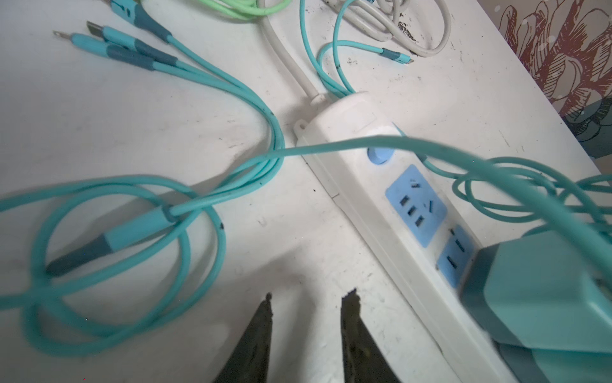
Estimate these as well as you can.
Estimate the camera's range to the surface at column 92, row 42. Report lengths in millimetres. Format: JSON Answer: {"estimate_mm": 103}
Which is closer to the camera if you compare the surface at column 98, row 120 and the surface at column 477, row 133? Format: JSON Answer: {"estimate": "surface at column 98, row 120"}
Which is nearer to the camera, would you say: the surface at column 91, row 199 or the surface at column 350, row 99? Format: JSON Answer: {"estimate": "surface at column 91, row 199"}
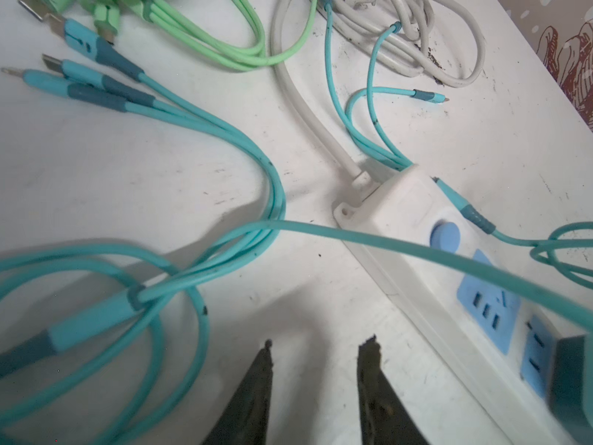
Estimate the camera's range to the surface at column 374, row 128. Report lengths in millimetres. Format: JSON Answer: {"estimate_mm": 168}
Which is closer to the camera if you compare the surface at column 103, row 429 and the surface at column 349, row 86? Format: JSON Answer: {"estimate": "surface at column 103, row 429"}
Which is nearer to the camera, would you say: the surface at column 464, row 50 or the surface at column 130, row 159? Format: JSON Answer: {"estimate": "surface at column 130, row 159"}
